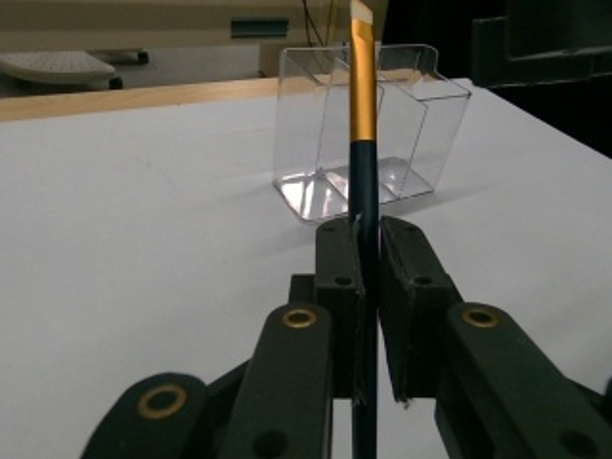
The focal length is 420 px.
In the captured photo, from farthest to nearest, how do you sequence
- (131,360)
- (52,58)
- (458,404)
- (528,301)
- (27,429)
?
(52,58) → (528,301) → (131,360) → (27,429) → (458,404)

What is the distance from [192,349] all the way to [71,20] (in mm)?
1329

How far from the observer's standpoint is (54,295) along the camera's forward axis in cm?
22.7

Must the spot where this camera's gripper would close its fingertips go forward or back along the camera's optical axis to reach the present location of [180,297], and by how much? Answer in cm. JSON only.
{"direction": "forward", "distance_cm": 12.2}

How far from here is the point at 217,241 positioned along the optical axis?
271mm

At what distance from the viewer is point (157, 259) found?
0.835ft

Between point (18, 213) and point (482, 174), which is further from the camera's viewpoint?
point (482, 174)

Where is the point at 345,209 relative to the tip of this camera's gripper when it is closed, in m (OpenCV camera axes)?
(0.014, -0.022, 0.189)

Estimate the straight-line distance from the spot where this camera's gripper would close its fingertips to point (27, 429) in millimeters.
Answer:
161

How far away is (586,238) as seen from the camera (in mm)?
317

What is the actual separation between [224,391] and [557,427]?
47 millimetres

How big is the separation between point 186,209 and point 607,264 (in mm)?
307

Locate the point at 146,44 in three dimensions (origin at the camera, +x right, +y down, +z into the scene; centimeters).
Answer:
(-50.3, -58.3, 132.6)

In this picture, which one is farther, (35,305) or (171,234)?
(171,234)

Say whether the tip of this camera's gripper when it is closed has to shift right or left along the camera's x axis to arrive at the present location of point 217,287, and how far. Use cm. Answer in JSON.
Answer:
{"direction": "left", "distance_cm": 6.6}

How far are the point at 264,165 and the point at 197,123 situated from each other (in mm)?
90

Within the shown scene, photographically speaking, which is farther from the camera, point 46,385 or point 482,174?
point 482,174

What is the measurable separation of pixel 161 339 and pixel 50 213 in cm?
13.0

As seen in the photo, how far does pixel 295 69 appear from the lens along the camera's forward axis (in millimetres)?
249

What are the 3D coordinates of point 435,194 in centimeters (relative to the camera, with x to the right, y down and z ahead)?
(10.8, -2.9, 34.1)

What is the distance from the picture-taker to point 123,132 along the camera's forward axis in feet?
1.180

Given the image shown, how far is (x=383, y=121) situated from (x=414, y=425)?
177 mm

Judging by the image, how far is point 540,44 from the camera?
0.082m

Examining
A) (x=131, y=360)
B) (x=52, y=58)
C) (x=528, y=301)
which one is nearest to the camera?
(x=131, y=360)

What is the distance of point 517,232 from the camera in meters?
0.313

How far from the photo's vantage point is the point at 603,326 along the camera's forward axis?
0.249m

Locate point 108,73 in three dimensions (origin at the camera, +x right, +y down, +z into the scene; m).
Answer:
(-0.785, -0.620, 1.675)
